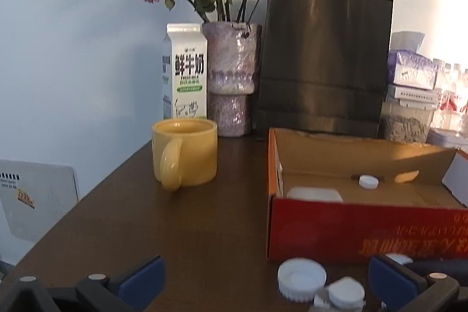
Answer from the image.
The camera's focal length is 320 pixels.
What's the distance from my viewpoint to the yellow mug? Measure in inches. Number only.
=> 16.0
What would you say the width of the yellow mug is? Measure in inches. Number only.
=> 3.6
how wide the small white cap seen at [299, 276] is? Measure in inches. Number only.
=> 1.6
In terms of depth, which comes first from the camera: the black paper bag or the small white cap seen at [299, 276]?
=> small white cap
